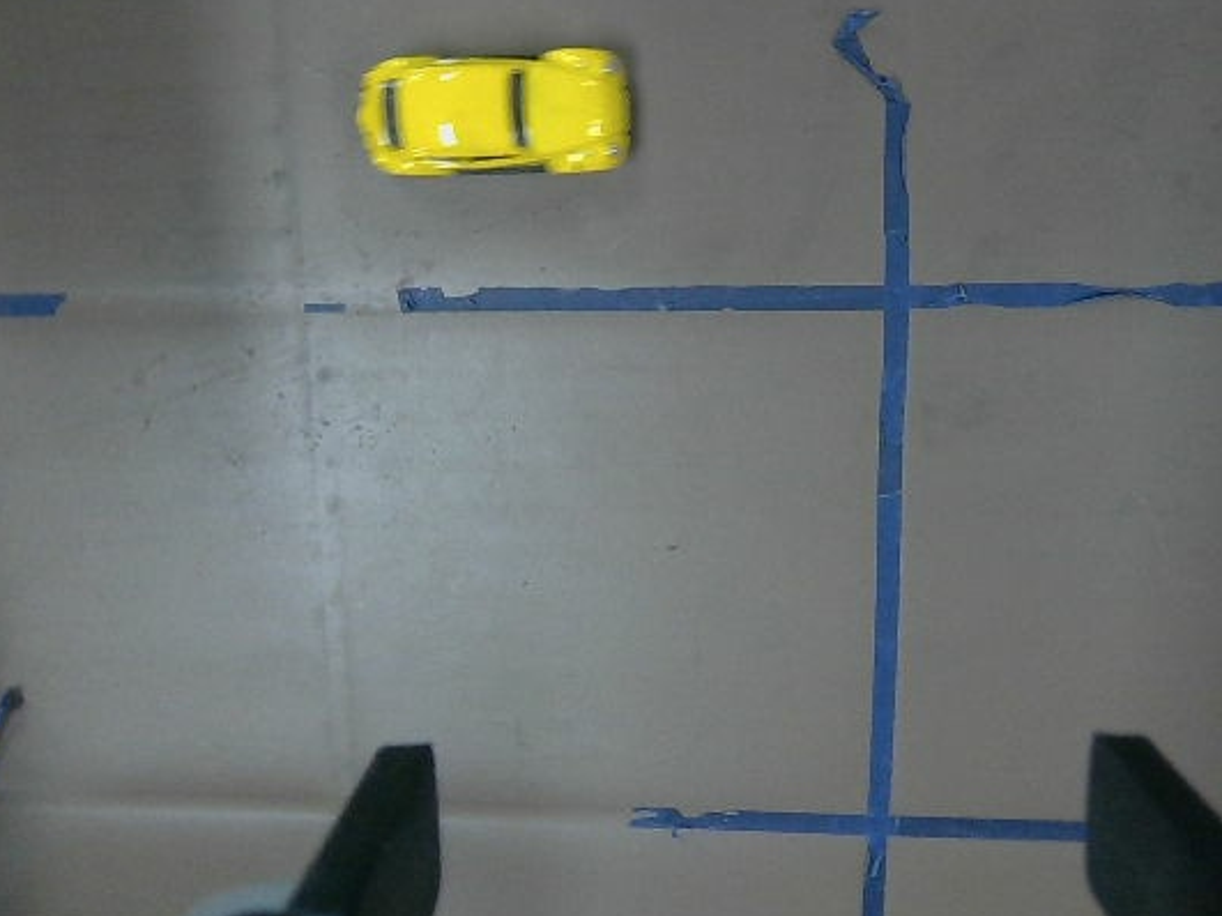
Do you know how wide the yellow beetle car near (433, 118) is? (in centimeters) 4.4 cm
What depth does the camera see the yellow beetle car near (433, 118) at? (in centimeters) 42.3 cm
